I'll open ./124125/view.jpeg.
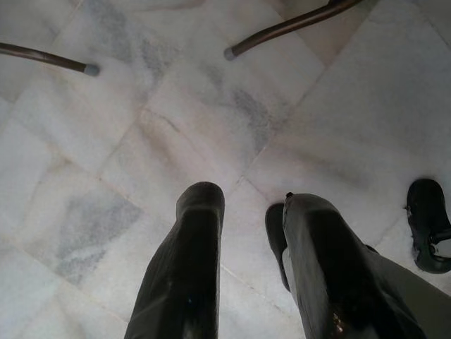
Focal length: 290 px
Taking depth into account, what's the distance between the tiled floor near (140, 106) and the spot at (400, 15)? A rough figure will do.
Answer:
617 mm
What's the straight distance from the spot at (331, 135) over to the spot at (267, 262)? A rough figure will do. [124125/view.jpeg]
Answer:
321 mm
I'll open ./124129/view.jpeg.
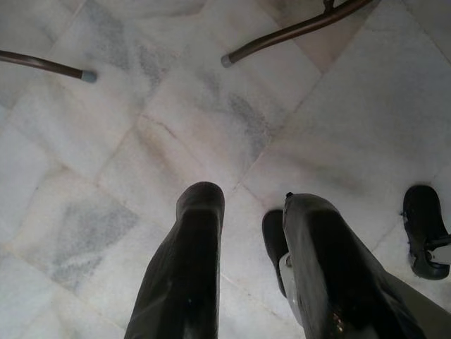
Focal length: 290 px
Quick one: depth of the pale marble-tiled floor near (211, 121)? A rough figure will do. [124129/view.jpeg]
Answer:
666 mm
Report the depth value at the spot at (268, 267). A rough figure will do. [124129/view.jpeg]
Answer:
655 mm
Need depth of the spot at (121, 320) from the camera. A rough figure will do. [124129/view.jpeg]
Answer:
691 mm
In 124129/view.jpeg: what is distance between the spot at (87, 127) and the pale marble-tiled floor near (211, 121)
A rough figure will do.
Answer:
301 mm
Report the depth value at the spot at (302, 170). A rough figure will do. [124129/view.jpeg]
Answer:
650 mm
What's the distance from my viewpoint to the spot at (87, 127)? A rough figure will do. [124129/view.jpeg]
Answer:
688 mm
